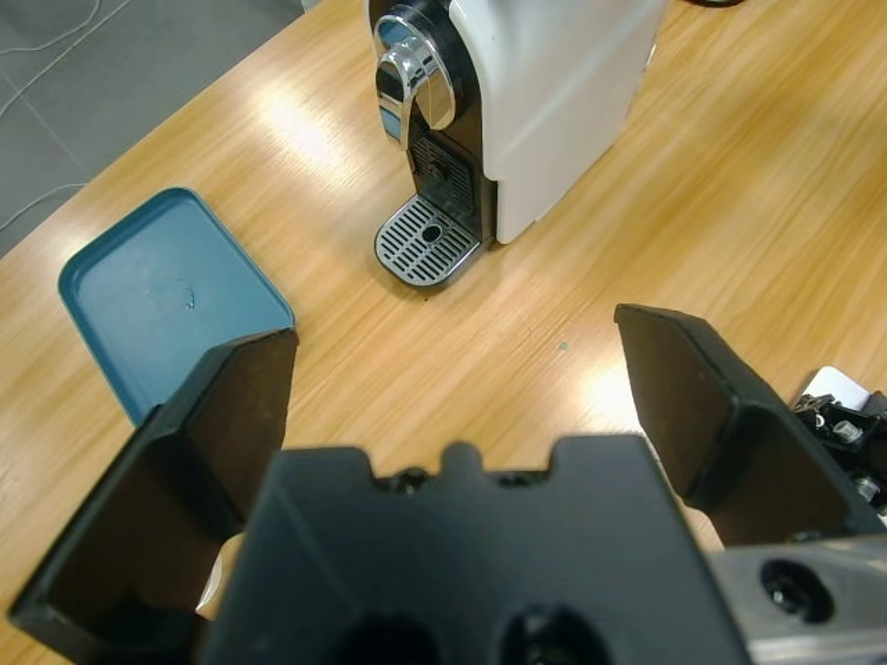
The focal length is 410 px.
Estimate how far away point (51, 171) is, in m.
1.501
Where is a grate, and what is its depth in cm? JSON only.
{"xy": [423, 245], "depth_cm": 37.8}
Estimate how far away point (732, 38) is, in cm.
45.1
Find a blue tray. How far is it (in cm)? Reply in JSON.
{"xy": [164, 287], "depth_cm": 41.2}
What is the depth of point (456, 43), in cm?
21.5
